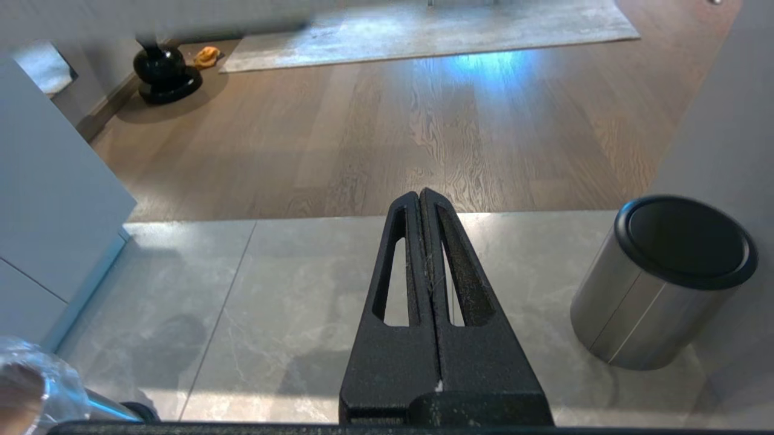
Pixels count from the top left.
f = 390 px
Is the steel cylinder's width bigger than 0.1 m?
Yes.

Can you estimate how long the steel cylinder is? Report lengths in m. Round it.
0.35 m.

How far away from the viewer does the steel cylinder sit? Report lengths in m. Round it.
0.61 m.

